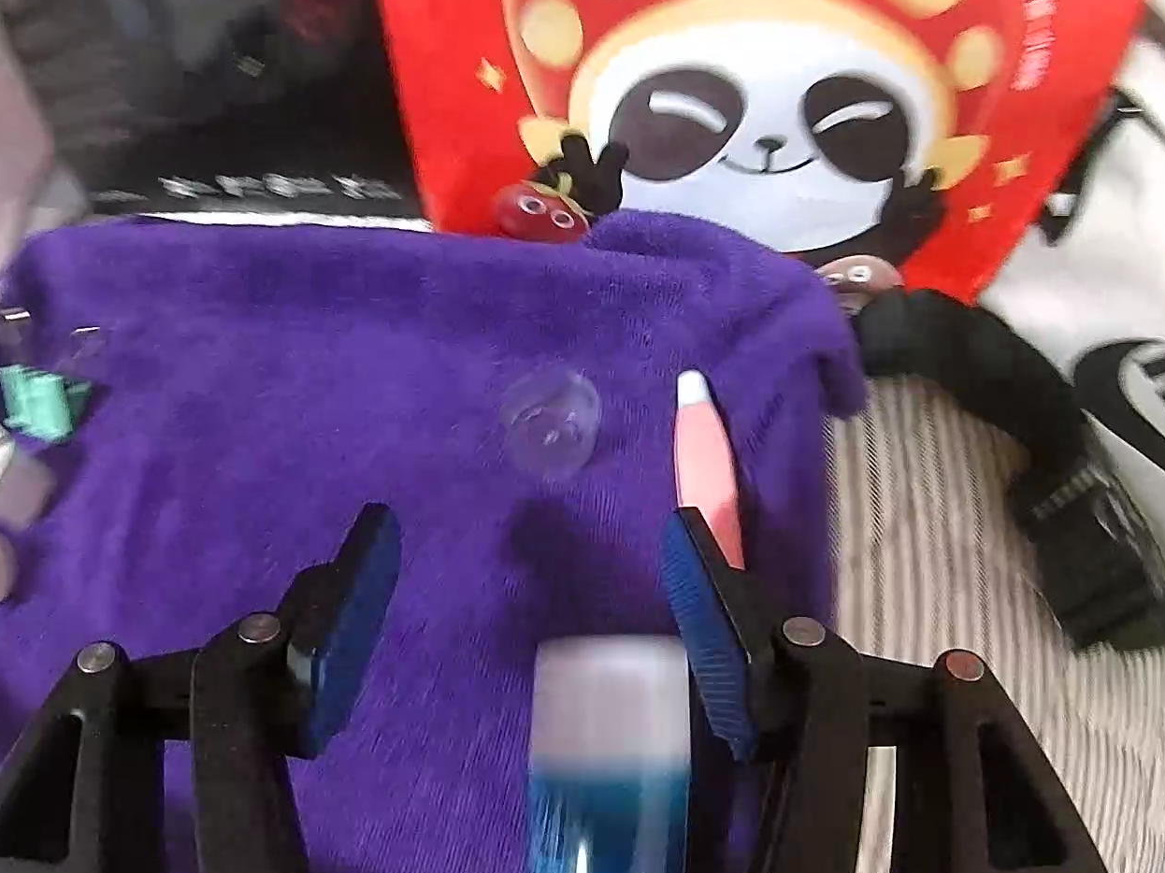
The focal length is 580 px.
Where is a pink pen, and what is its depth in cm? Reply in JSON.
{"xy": [707, 456], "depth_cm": 15.5}
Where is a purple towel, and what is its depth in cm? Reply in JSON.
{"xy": [295, 391], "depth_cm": 18.2}
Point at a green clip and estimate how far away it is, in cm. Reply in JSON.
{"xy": [38, 402], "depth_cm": 16.7}
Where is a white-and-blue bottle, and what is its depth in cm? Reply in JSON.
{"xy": [609, 783], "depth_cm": 9.1}
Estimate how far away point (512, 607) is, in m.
0.14
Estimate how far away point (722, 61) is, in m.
0.13
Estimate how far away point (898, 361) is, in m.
0.17
